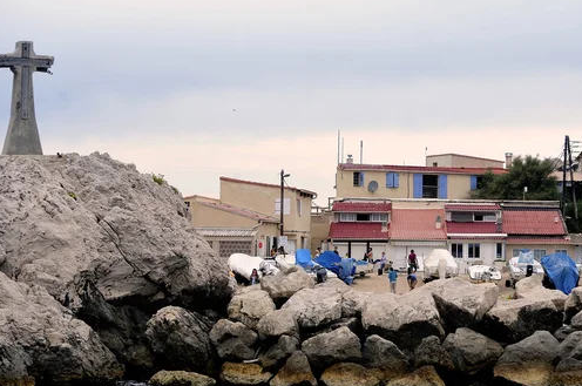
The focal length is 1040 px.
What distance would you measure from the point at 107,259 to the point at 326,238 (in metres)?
36.3

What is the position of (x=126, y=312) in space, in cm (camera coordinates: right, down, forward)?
(-619, 450, 3904)

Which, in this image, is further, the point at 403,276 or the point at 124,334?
the point at 403,276

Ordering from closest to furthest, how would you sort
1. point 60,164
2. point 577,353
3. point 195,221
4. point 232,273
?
point 577,353 < point 60,164 < point 232,273 < point 195,221

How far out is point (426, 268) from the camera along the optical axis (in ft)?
185

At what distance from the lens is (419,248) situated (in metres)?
67.8

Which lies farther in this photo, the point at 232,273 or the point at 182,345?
the point at 232,273

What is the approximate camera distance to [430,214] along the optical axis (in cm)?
7185

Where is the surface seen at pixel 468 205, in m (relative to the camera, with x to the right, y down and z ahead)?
(12.23, 0.89, 71.26)

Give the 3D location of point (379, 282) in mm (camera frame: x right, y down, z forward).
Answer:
(4747, 4779, 55556)

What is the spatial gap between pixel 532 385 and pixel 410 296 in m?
6.03

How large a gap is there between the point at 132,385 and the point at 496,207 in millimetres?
40415

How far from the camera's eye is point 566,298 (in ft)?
133

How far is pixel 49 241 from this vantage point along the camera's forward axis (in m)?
37.9

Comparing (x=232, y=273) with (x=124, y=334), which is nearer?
(x=124, y=334)

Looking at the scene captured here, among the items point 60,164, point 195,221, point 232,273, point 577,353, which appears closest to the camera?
point 577,353

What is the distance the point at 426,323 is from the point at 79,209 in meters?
13.9

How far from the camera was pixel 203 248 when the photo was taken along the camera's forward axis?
43.7 m

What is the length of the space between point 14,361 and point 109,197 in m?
9.50

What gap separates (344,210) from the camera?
239ft

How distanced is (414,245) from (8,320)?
3796 cm

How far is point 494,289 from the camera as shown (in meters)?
40.2

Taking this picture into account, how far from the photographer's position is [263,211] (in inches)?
2759
